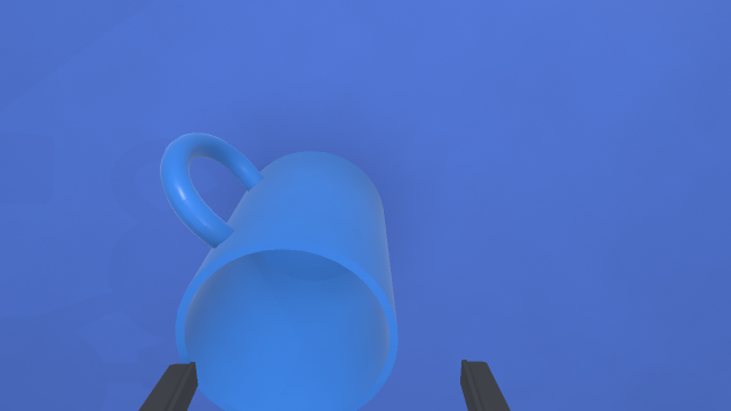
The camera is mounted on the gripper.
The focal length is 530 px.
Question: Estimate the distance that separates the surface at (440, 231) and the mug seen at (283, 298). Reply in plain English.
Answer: About 0.089 m apart.

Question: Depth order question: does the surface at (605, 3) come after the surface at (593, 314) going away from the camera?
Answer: no

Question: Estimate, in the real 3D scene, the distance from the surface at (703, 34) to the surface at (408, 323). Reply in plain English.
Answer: Estimated: 0.207 m.

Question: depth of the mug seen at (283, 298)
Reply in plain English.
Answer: Roughly 0.265 m.

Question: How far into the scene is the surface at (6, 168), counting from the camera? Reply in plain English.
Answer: Looks like 0.268 m.

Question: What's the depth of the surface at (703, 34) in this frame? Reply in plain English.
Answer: 0.249 m.

